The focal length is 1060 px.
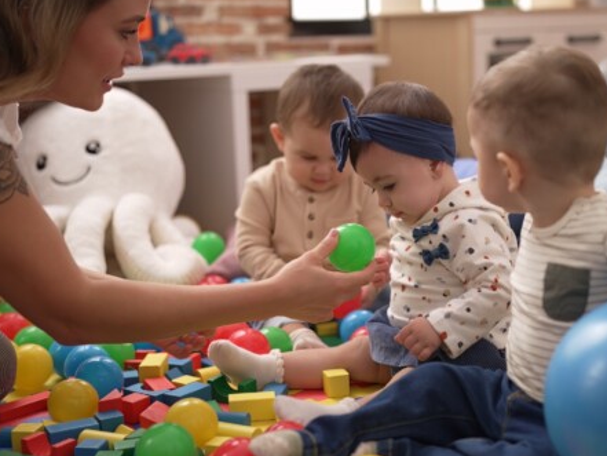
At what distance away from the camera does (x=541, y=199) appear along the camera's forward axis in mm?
1589

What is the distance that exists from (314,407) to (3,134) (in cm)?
68

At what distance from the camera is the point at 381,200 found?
2.09 meters

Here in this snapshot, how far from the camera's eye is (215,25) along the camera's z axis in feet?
16.2

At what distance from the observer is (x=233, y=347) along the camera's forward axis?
2170 millimetres

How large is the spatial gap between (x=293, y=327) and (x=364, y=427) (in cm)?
96

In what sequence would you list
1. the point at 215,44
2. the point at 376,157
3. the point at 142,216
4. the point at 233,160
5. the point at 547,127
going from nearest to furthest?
the point at 547,127
the point at 376,157
the point at 142,216
the point at 233,160
the point at 215,44

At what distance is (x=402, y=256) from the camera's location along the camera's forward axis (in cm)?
213

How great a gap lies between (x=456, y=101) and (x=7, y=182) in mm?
3668

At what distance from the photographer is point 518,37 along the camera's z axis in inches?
200

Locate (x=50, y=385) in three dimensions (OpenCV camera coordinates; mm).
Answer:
(-569, 353, 2418)

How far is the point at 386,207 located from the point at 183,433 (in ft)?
1.99

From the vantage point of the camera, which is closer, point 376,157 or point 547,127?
point 547,127

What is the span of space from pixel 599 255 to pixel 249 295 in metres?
0.56

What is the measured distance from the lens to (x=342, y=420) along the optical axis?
168cm

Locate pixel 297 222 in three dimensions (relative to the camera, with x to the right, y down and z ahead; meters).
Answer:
(-0.01, -0.01, 2.85)

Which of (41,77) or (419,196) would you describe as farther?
(419,196)

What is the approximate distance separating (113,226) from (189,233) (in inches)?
19.3

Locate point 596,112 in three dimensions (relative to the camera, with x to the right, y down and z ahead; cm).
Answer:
(43, -17, 155)

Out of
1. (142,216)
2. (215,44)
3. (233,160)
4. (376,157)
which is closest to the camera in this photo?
(376,157)

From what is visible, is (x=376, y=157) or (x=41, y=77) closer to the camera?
(x=41, y=77)

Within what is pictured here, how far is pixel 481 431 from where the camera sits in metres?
1.72

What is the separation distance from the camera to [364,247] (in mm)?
2015
